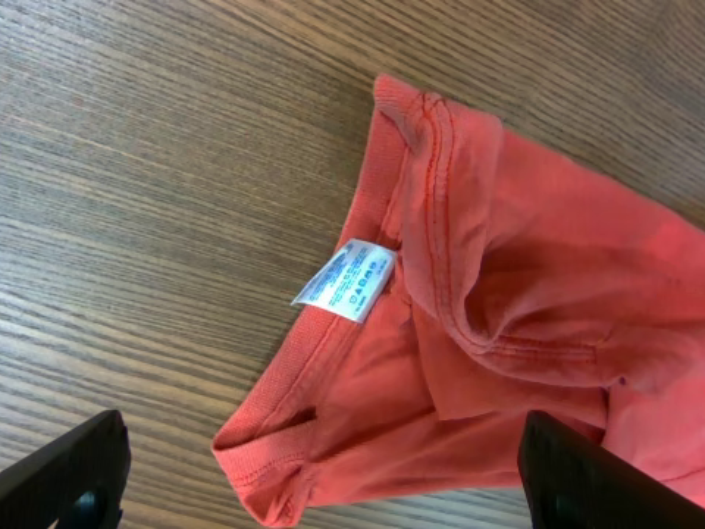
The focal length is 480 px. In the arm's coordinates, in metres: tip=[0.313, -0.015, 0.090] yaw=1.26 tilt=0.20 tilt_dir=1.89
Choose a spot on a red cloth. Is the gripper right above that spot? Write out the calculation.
Red cloth: at (567, 307)
Where the gripper would land: (283, 265)
Gap right in the picture ≈ 0.120 m
Gap up in the picture ≈ -0.020 m
Picture right, in the arm's axes = (cos(yaw), sin(yaw)) = (cos(1.26), sin(1.26)) = (0.306, 0.952)
Picture up, in the arm's axes = (-sin(yaw), cos(yaw)) = (-0.952, 0.306)
Move = gap right × picture right + gap up × picture up = 0.120 × (0.306, 0.952) + (-0.020) × (-0.952, 0.306) = (0.056, 0.108) m
Goal = tip + move = (0.313, -0.015) + (0.056, 0.108) = (0.369, 0.093) m
Length of the move = √(0.056² + 0.108²) = 0.122 m
Lined up (within 0.02 m)? 0.122 ≥ 0.02, so no
